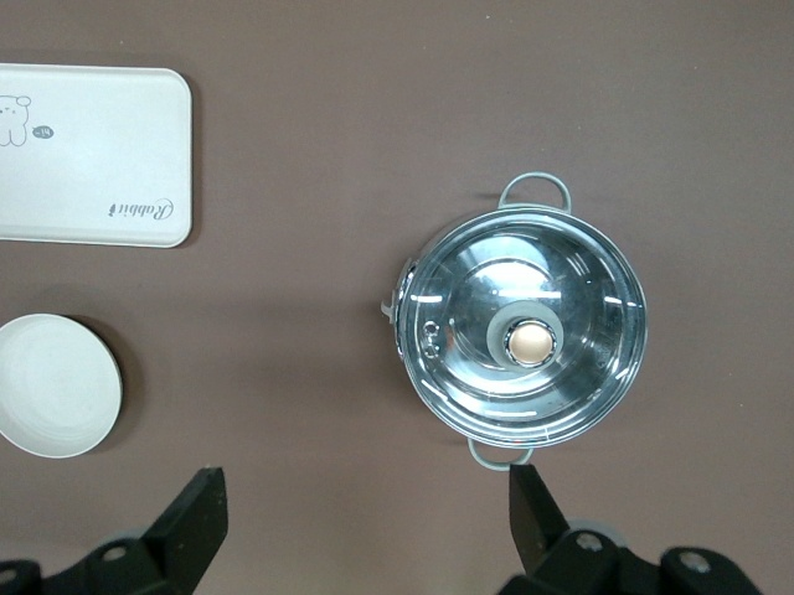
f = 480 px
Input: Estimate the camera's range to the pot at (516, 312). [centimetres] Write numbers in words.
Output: Forty-four centimetres
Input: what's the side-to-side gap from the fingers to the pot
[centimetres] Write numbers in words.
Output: Twelve centimetres to the right
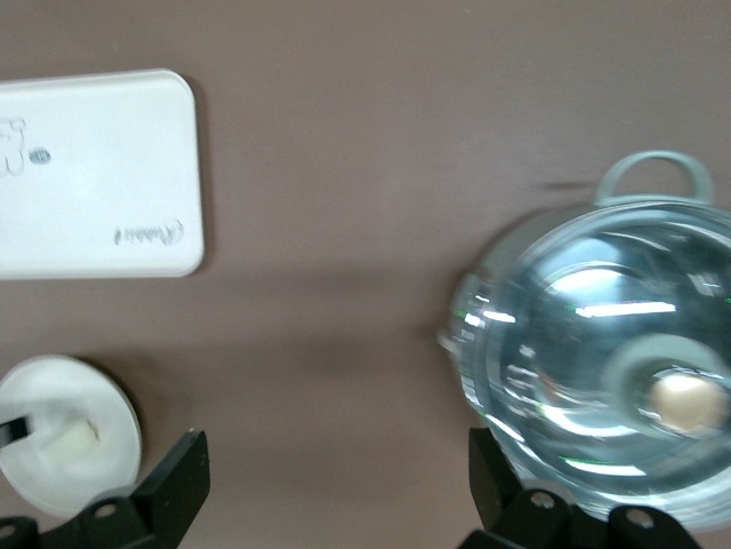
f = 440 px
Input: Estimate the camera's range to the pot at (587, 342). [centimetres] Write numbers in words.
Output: Forty centimetres
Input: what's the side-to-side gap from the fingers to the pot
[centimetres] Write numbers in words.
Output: Twenty-one centimetres to the right
